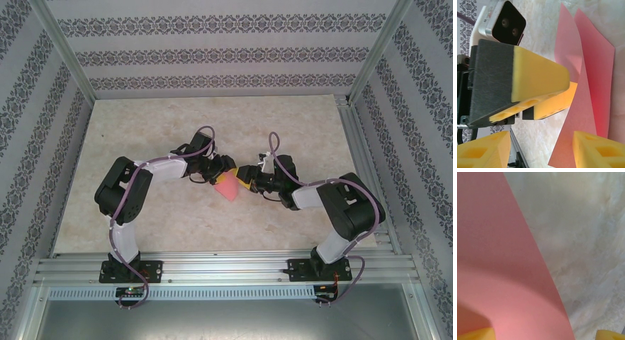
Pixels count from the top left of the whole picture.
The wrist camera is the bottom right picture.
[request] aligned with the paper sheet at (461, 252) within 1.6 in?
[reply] No
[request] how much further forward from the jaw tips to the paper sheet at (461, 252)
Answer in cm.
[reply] 1.0
